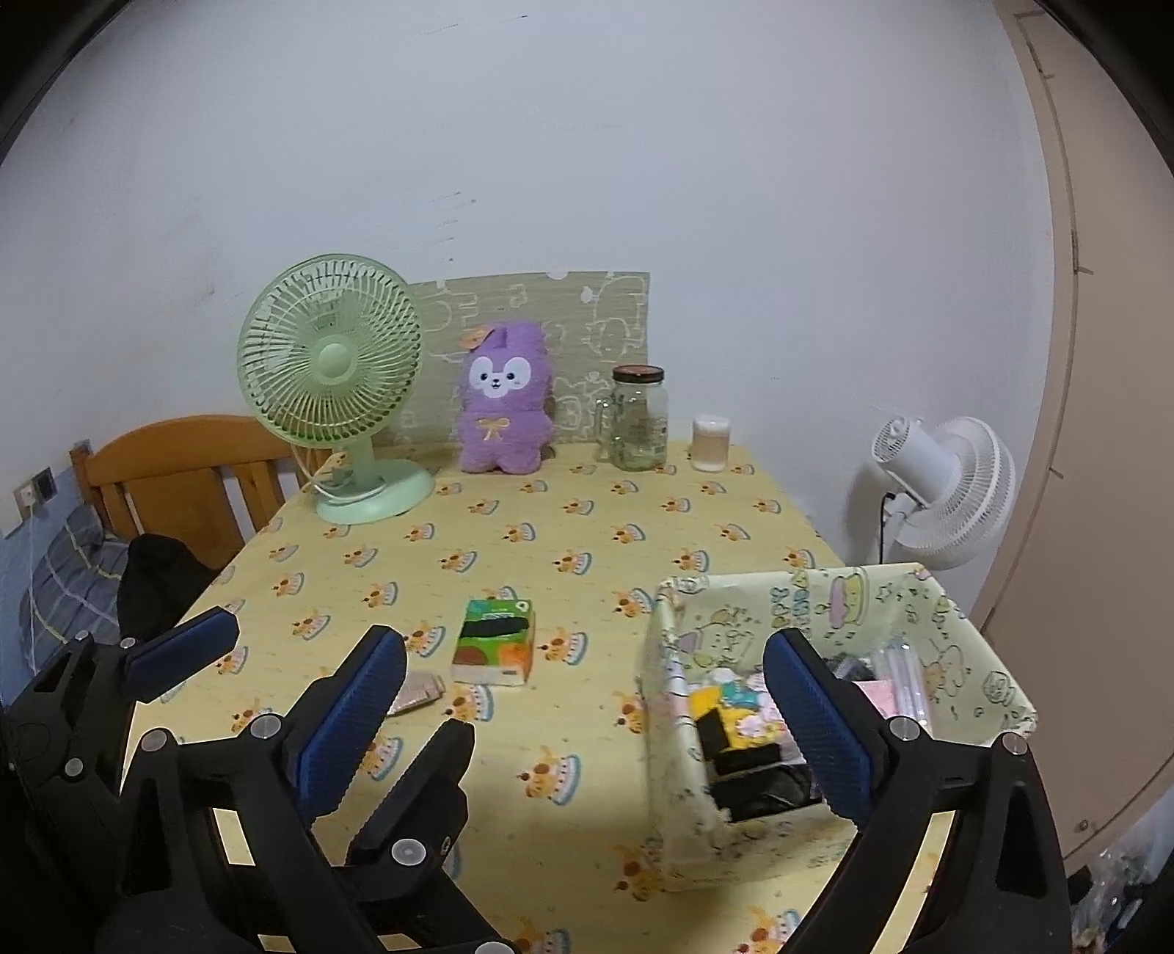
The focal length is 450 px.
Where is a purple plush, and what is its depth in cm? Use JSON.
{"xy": [503, 425], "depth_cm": 60.8}
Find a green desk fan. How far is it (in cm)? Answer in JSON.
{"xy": [328, 349], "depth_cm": 38.3}
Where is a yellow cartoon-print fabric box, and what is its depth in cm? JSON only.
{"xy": [706, 624], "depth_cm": 26.0}
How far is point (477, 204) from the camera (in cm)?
55.9
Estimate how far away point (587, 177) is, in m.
0.55
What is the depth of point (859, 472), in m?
0.79
